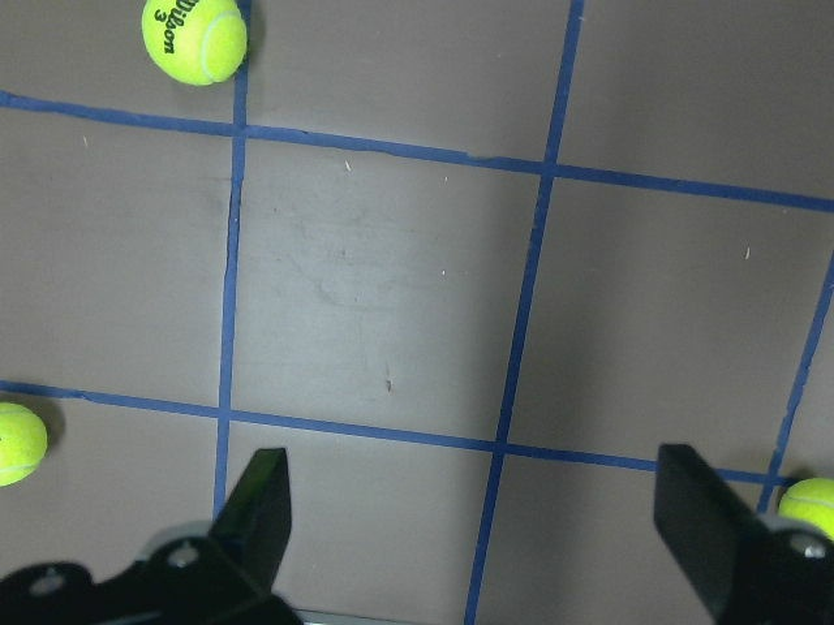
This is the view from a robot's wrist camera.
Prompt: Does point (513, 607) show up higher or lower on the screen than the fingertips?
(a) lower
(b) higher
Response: (a) lower

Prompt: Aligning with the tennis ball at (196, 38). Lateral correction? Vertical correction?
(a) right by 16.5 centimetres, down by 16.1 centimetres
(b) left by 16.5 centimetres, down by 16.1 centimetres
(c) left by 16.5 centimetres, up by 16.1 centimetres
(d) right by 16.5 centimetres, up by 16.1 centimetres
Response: (c) left by 16.5 centimetres, up by 16.1 centimetres

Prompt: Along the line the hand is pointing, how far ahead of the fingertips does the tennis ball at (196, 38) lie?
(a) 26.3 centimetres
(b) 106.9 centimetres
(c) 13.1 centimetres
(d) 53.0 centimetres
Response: (a) 26.3 centimetres

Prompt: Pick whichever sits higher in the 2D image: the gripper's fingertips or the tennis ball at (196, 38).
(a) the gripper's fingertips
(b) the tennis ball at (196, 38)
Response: (b) the tennis ball at (196, 38)

